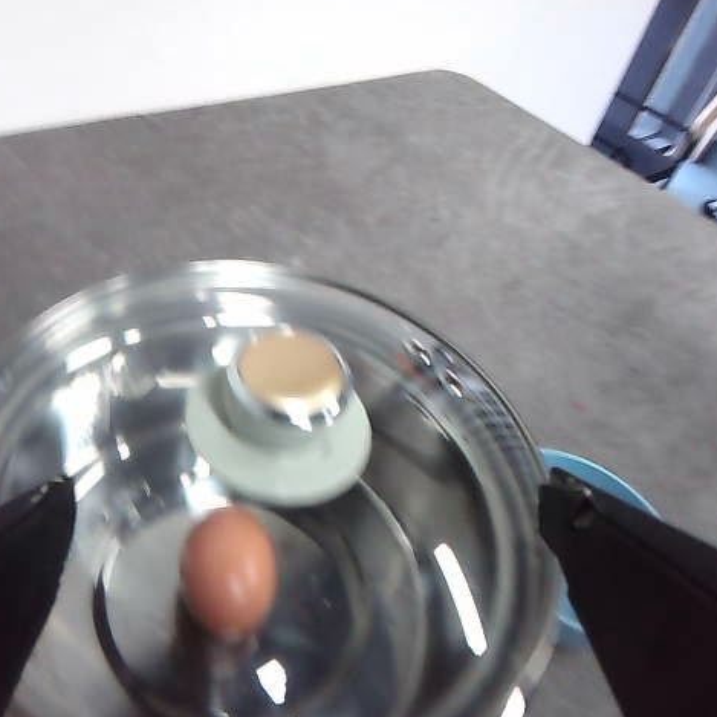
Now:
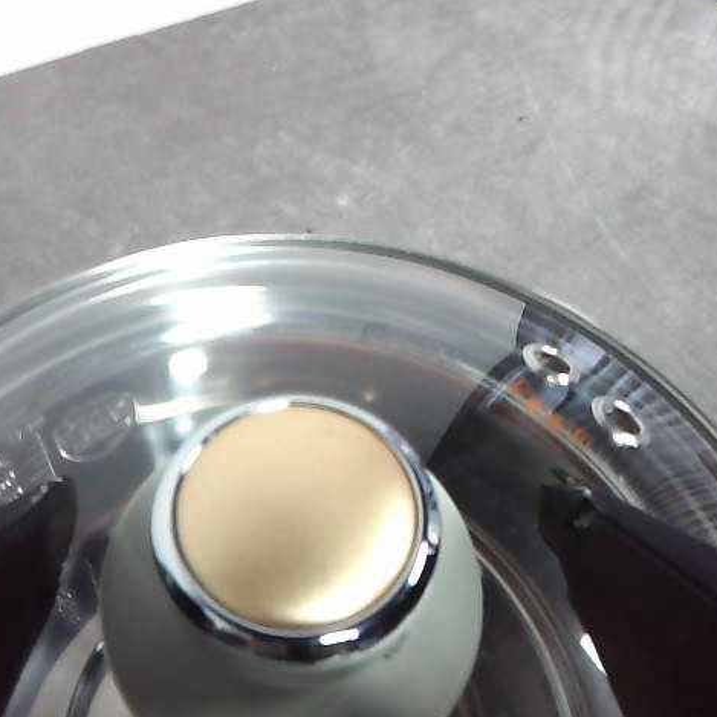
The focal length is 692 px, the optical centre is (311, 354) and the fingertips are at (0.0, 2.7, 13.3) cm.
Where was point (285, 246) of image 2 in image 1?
[270, 273]
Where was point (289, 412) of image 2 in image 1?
[289, 338]
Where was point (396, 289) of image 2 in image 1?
[336, 309]
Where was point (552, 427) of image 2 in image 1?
[419, 395]
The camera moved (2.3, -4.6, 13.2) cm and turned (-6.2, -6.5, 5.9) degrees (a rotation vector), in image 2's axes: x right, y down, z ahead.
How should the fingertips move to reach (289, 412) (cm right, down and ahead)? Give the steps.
In image 1: (289, 338)
Lens distortion: small
Corrected for the turn = (289, 338) rotated by (6.2, 6.5, -5.9) degrees = (362, 261)
Parallax in y = 261 − 412 = -151 px
Pixels from centre = 261 − 354 = -93 px
Depth = (focal length × move down − pixels from centre × move ahead) ÷ parallax = (692 × (-4.6) − (-93) × 13.2) ÷ (-151) = (-3183.2 − (-1227.6)) ÷ (-151) = -1955.6 ÷ (-151) = 13.0 cm
Right of the camera = (x − centre x) × depth ÷ focal length = (289 − 311) × 13.0 ÷ 692 = -0.4 cm
Down from the camera = (y − centre y) × depth ÷ focal length = (412 − 354) × 13.0 ÷ 692 = 1.1 cm
From the fingertips = (right, down, depth) − fingertips = (-0.4, 1.1, 13.0) − (0.0, 2.7, 13.3) = (-0.4, -1.6, -0.3) cm
Between the fingers? maybe
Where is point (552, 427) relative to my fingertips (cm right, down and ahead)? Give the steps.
In image 1: (419, 395)
Lens distortion: small
Corrected for the turn = (419, 395) rotated by (6.2, 6.5, -5.9) degrees = (501, 304)
Parallax in y = 304 − 427 = -123 px
Pixels from centre = 304 − 354 = -50 px
Depth = (focal length × move down − pixels from centre × move ahead) ÷ parallax = (692 × (-4.6) − (-50) × 13.2) ÷ (-123) = (-3183.2 − (-660)) ÷ (-123) = -2523.2 ÷ (-123) = 20.5 cm
Right of the camera = (x − centre x) × depth ÷ focal length = (552 − 311) × 20.5 ÷ 692 = 7.1 cm
Down from the camera = (y − centre y) × depth ÷ focal length = (427 − 354) × 20.5 ÷ 692 = 2.2 cm
From the fingertips = (right, down, depth) − fingertips = (7.1, 2.2, 20.5) − (0.0, 2.7, 13.3) = (7.1, -0.5, 7.2) cm
Between the fingers? no
